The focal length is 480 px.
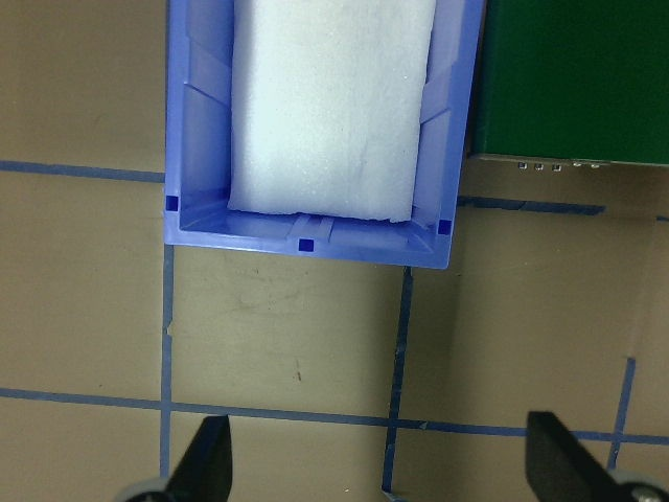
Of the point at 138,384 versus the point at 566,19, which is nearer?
the point at 566,19

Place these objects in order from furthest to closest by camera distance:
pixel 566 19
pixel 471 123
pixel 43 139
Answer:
1. pixel 43 139
2. pixel 471 123
3. pixel 566 19

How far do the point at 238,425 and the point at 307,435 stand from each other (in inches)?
2.89

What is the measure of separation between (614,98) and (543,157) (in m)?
0.071

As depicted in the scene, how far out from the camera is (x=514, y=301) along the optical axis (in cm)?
48.7

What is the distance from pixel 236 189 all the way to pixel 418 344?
0.777ft

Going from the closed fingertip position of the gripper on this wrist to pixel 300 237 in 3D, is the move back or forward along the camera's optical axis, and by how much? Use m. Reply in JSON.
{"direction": "forward", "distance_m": 0.177}

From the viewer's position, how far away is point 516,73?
1.250ft

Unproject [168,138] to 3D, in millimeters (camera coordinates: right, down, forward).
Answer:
(-113, -77, 327)

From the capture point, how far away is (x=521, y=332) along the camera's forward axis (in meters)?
0.493

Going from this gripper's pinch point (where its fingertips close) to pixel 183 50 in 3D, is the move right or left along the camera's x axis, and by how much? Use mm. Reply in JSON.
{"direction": "left", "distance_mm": 113}

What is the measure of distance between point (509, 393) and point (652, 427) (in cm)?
16.0

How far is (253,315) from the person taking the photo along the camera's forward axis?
1.608ft

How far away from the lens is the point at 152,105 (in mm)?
455

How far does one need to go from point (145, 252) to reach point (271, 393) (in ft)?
0.629

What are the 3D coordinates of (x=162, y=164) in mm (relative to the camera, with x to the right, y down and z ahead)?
(-167, -84, 464)

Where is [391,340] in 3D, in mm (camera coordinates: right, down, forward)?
(55, 89, 495)

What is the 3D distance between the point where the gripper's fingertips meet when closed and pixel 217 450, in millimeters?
53

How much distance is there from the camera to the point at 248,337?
494 mm

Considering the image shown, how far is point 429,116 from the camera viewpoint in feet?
1.276

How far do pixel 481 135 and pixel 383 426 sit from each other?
0.309 meters

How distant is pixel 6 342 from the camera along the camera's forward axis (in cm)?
49.6

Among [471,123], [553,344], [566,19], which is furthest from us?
[553,344]

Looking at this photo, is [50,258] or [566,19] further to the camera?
[50,258]

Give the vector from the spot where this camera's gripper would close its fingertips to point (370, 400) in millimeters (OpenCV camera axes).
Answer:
(22, 96, 345)

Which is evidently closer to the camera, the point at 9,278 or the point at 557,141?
the point at 557,141

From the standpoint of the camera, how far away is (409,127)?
1.399 feet
